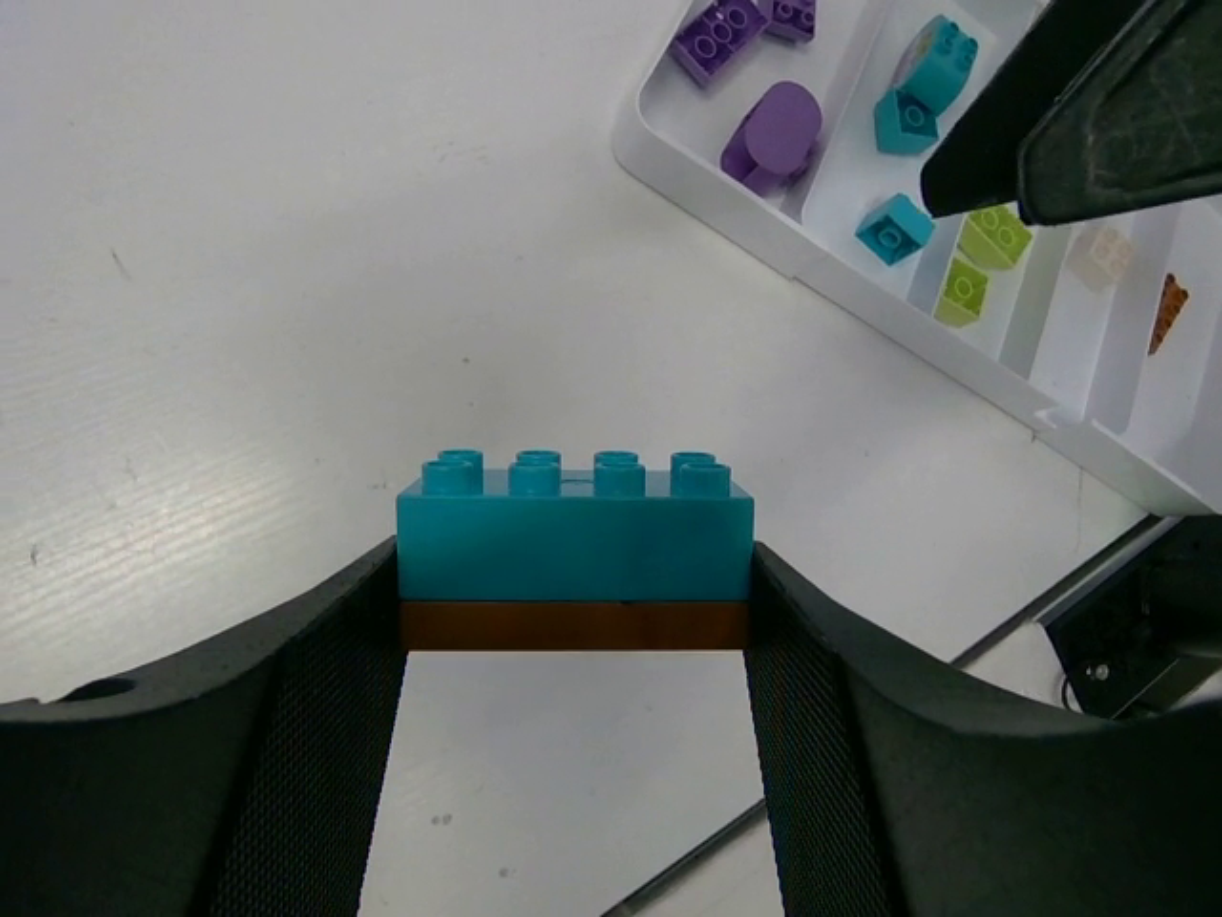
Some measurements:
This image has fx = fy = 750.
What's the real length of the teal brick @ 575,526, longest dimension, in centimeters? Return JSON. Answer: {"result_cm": 6.4}
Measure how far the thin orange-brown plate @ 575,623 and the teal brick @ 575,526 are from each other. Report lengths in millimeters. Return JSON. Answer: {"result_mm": 18}
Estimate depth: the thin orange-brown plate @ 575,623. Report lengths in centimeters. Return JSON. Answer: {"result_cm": 13.6}
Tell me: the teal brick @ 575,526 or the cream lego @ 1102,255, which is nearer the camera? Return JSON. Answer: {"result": "teal brick"}
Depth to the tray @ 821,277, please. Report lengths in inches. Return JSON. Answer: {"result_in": 17.3}
